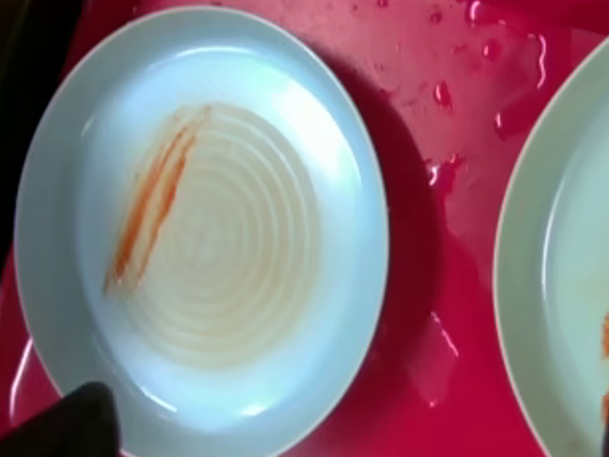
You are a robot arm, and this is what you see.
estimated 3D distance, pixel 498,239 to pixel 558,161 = 0.030 m.
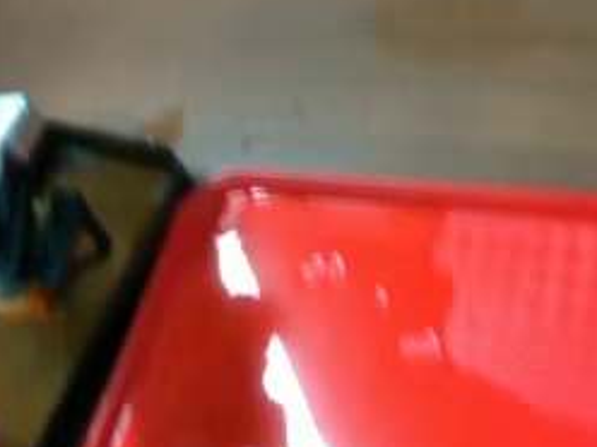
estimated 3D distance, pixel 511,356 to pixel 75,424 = 0.305 m.
